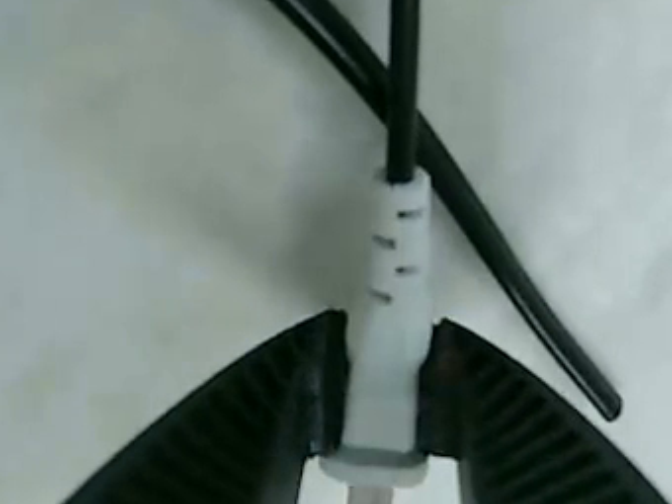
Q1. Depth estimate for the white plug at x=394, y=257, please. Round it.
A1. ~11 cm

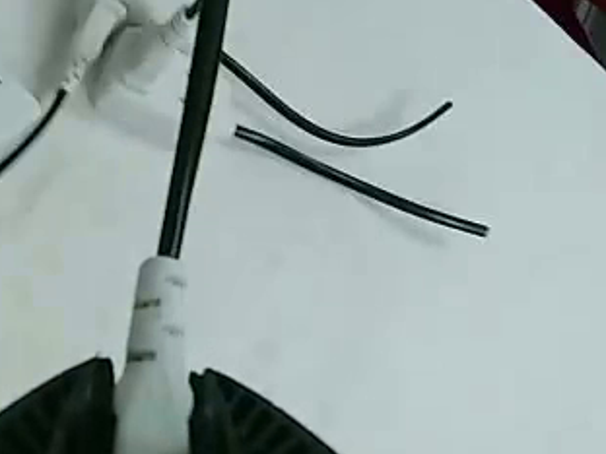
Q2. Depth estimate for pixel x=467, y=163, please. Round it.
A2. ~44 cm

